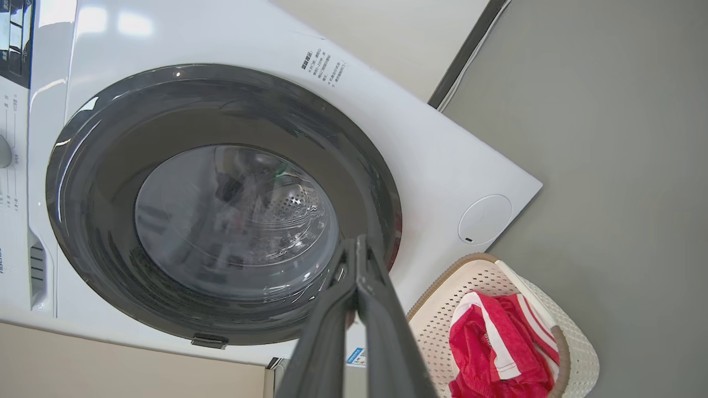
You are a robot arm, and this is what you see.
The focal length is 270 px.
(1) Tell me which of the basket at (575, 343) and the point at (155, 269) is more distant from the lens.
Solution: the point at (155, 269)
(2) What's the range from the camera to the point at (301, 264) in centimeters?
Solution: 52.0 centimetres
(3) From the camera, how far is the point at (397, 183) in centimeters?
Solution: 43.2 centimetres
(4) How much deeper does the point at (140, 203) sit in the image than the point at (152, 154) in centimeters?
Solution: 5.0 centimetres
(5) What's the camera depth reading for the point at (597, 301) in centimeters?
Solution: 38.7 centimetres
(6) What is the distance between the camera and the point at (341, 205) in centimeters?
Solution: 41.6 centimetres
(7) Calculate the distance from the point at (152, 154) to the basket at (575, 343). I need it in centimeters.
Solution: 58.4 centimetres
